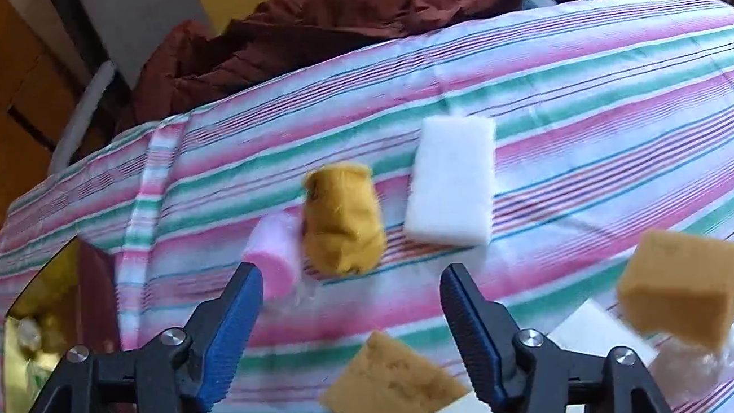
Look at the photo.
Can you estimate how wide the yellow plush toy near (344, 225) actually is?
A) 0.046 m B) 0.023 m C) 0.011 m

A

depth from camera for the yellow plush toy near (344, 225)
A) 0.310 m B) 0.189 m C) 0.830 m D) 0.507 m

B

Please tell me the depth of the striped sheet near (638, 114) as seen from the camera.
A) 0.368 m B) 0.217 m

B

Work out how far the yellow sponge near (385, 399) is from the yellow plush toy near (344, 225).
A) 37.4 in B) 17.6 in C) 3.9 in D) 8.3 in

C

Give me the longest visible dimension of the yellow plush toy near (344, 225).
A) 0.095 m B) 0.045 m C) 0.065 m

C

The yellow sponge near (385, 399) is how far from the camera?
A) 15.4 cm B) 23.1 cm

A

